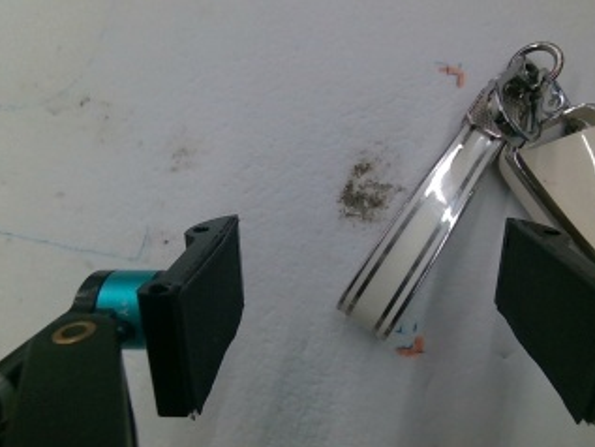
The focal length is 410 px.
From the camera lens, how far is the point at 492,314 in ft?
0.416

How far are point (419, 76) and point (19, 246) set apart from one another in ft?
0.565

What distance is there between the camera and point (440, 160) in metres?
0.128

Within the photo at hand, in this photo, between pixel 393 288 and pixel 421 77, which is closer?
pixel 393 288

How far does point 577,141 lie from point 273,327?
117 mm

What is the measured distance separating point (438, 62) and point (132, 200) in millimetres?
130

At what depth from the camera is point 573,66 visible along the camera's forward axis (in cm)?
13.8

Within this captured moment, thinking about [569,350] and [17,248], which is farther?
[17,248]

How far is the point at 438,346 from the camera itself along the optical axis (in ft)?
0.421

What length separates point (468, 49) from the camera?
149 mm

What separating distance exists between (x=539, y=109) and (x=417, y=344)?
86 millimetres

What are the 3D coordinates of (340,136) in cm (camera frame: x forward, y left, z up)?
(15.2, -1.6, 3.3)

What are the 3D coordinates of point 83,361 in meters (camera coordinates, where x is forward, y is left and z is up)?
(0.062, 0.031, -0.020)

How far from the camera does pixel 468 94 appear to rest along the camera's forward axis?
5.70 inches

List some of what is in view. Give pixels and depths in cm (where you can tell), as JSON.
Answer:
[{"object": "long white tag", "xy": [419, 245], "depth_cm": 11.8}, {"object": "small ring", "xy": [556, 55]}]

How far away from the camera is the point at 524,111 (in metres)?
0.122

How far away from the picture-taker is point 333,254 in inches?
5.63
